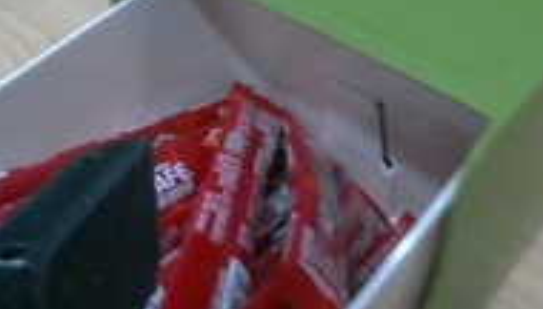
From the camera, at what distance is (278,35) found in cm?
24.1

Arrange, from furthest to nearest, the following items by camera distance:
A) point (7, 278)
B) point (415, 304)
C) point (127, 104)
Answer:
point (127, 104) > point (415, 304) > point (7, 278)

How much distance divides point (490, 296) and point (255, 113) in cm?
12.2

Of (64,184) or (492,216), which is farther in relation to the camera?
(492,216)

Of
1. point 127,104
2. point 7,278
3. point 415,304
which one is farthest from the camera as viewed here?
point 127,104

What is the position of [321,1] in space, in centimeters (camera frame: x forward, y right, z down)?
(19.1, 1.6, -4.7)

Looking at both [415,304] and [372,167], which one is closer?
[415,304]

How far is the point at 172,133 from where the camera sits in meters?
0.244

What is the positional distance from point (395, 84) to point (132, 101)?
99mm

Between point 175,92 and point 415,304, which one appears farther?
point 175,92

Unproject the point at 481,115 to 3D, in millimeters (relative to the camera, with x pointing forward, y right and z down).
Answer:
(147, 51, -9)

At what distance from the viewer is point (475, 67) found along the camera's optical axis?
6.38 inches

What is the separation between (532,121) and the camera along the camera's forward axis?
16.2 centimetres

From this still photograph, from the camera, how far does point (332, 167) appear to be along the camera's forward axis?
26.4cm

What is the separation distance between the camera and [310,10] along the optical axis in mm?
182

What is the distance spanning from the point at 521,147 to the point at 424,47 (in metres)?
0.039

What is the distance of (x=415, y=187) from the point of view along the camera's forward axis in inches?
9.76

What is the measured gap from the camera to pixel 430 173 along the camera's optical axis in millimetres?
235

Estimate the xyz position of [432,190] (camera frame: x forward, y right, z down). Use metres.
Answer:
(0.242, 0.064, 0.014)

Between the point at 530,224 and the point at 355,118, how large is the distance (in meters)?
0.081

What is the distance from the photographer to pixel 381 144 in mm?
241

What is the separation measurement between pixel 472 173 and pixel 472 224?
0.093 ft

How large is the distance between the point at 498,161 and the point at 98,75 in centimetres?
14.0
